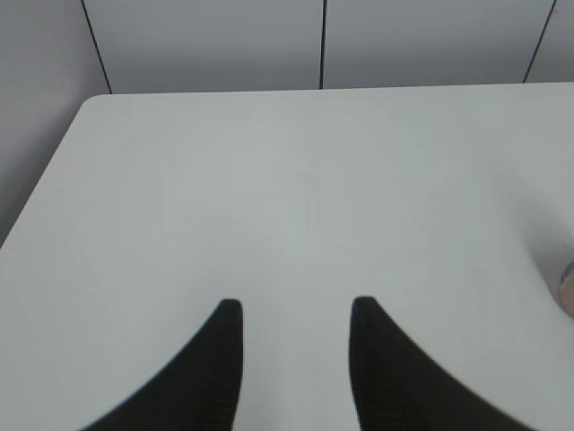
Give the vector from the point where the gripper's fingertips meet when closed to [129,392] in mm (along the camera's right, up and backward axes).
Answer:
(-131, -120, -242)

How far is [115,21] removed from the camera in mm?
733

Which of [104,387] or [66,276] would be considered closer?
[104,387]

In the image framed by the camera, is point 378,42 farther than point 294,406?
Yes

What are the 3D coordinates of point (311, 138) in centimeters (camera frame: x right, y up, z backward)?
(3.5, 8.8, -62.2)

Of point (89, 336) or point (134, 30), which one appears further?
point (134, 30)

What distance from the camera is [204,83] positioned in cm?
80.5

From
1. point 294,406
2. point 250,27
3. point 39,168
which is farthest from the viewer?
point 250,27

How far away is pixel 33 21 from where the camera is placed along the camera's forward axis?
1.952 feet

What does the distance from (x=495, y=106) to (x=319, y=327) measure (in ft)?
1.568

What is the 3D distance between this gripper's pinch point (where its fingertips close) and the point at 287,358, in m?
0.281

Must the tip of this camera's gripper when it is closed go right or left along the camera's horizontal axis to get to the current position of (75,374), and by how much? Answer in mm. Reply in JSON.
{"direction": "left", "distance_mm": 180}

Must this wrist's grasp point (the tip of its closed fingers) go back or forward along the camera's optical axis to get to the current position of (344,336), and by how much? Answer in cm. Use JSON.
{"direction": "forward", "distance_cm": 27.7}

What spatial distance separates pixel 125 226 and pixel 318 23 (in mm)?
457

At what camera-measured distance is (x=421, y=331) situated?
1.314ft

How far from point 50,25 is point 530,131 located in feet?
2.288

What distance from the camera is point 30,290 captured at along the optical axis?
43.8 cm

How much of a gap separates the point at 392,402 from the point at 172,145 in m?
0.574

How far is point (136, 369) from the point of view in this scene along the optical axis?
376 mm

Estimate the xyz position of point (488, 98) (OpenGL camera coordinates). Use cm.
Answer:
(31.6, 16.1, -69.9)

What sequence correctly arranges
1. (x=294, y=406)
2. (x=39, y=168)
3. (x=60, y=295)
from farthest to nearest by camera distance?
(x=39, y=168)
(x=60, y=295)
(x=294, y=406)

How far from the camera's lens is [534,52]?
75.5cm

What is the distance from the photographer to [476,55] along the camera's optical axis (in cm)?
75.8

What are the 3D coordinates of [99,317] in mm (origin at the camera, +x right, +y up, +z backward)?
(-175, -108, -414)

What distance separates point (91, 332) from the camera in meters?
0.402

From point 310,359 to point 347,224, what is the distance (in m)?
0.168

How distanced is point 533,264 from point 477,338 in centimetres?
11.8
